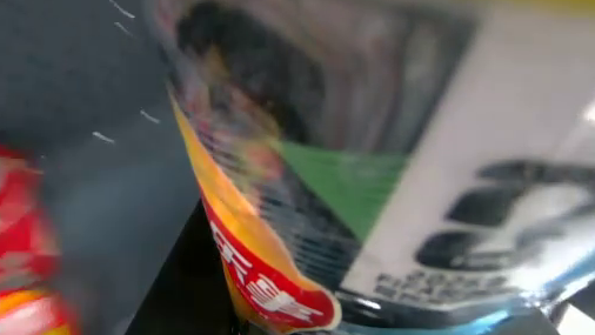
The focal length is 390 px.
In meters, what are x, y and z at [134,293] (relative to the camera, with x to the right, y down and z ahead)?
(-0.142, 0.110, 0.333)

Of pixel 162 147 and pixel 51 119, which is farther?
pixel 162 147

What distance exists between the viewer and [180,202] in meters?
0.40

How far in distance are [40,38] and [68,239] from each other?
7.05 inches

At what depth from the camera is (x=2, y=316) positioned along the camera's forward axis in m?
0.21

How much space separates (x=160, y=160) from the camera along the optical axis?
0.43 meters

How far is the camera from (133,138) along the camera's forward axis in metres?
0.42

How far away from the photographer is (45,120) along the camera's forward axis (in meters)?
0.34

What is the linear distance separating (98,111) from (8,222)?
142 millimetres

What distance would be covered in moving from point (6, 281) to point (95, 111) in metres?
0.17

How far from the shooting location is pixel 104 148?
399mm

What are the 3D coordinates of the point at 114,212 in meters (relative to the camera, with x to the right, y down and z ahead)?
(-0.182, 0.045, 0.381)

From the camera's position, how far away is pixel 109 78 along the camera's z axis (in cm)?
35.6

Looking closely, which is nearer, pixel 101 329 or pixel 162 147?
pixel 101 329

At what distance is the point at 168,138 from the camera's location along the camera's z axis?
452 millimetres

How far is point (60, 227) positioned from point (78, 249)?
32mm
